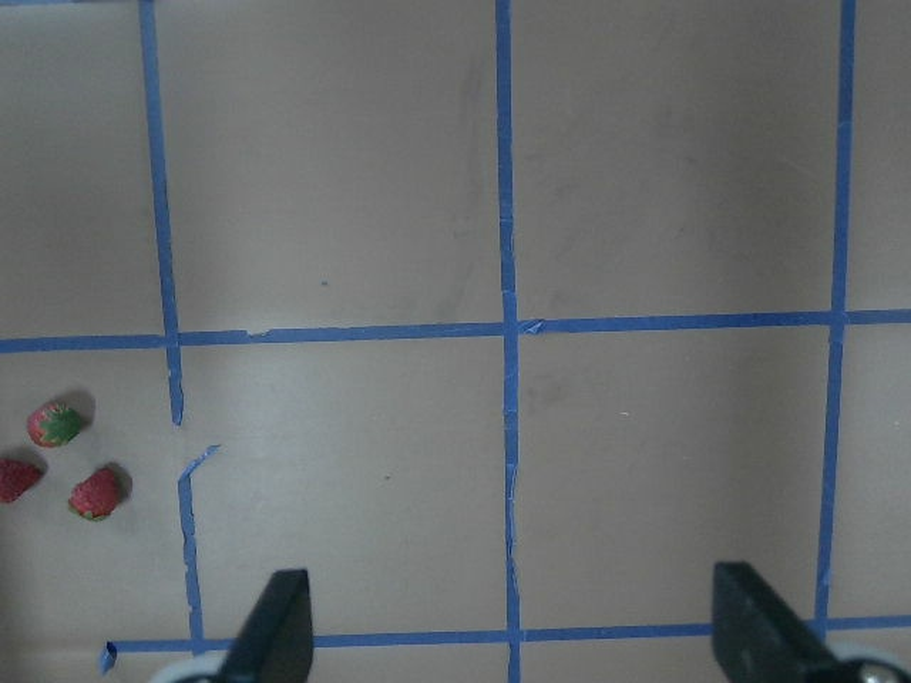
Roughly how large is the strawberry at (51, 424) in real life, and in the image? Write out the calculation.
True span ≈ 2.9 cm
Endpoints: (37, 410), (67, 440)
Apparent span = √((67 − 37)² + (440 − 410)²) = 42 px
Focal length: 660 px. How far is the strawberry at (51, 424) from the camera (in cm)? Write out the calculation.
Distance = focal length × true span / apparent span = 660 × 2.9 / 42 = 45.6 cm
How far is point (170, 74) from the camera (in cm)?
45.3
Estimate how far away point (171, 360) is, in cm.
47.9
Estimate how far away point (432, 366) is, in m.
0.48
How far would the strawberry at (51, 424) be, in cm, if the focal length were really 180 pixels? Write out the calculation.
Distance = focal length × true span / apparent span = 180 × 2.9 / 42 = 12.4 cm
